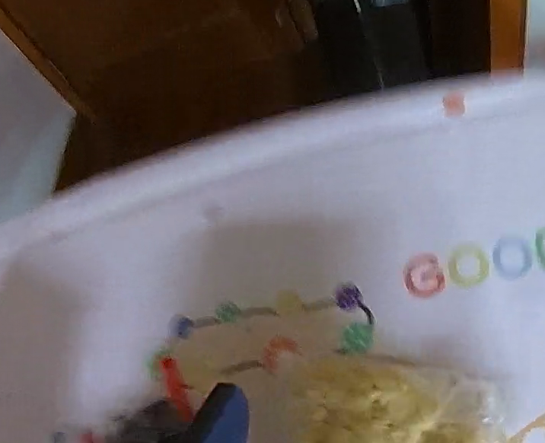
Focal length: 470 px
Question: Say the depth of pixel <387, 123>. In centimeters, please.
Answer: 25.7 centimeters

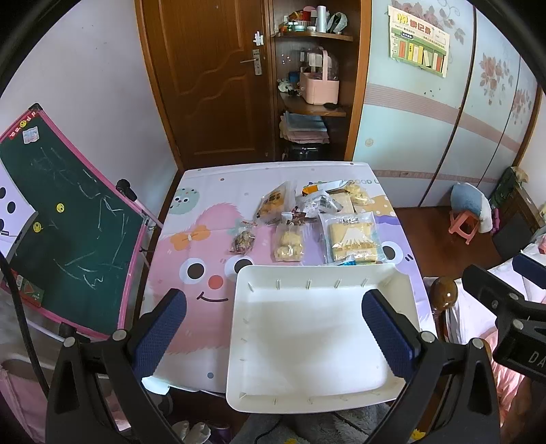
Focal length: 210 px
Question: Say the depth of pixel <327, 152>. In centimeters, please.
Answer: 125.8 centimeters

